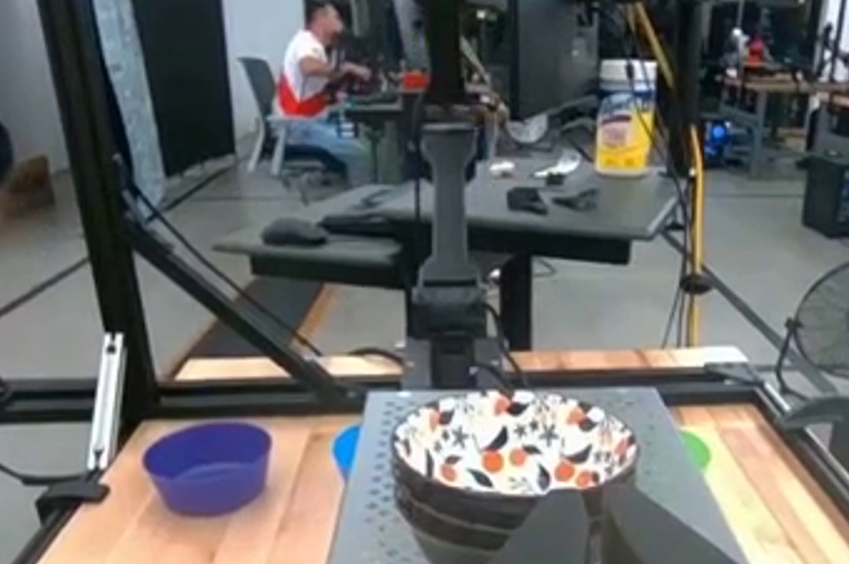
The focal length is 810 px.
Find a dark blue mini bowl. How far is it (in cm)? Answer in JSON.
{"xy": [206, 442], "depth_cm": 82.0}
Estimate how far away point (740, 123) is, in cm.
622.1
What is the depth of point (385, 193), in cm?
163.7
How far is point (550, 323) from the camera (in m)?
3.441
